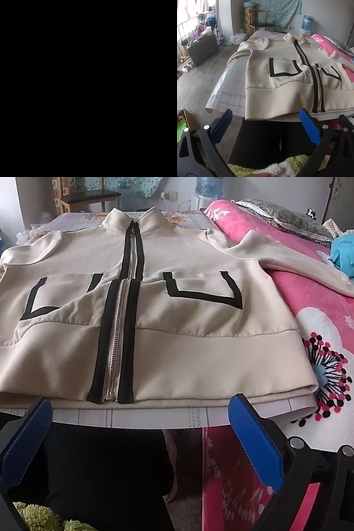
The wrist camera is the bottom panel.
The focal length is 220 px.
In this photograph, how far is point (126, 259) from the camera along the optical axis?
1.275 feet

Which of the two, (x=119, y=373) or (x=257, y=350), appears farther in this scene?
(x=257, y=350)

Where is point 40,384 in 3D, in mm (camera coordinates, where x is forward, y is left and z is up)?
(196, 143, -35)

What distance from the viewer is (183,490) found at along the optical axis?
0.56m

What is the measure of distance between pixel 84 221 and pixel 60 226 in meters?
0.09

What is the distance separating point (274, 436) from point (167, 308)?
0.746ft

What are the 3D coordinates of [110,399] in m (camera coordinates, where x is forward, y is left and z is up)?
(0.216, 0.068, -0.048)

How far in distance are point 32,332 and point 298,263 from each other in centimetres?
54.0

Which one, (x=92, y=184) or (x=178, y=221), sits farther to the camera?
(x=92, y=184)

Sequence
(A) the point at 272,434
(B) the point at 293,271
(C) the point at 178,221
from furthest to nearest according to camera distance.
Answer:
(C) the point at 178,221
(B) the point at 293,271
(A) the point at 272,434

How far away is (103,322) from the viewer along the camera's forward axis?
0.25m

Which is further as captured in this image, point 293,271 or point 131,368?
point 293,271

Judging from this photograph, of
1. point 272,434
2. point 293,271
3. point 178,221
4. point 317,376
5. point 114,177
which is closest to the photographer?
point 272,434

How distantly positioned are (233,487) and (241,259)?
1.550ft

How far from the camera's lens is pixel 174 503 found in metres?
0.53

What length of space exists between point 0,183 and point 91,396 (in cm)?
196.8

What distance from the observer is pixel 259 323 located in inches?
11.48

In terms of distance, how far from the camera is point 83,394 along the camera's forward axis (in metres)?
0.21

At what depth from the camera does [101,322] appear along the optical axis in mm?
245

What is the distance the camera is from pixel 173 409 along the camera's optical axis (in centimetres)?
22.6

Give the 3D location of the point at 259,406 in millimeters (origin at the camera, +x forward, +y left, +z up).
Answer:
(233, -97, -60)

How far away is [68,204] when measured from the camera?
105.8cm

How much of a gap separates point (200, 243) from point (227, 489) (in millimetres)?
576
